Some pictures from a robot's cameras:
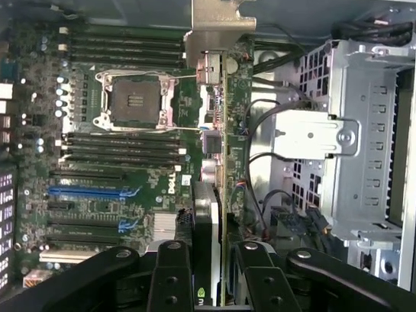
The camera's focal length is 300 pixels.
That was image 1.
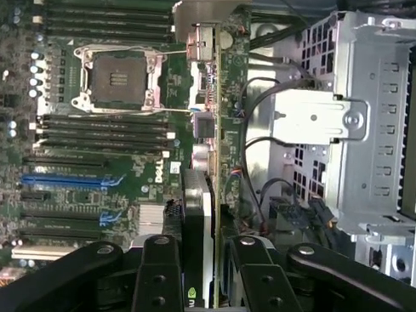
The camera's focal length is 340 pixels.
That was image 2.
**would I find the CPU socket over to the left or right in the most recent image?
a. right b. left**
b

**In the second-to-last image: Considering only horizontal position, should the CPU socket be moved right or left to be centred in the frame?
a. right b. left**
a

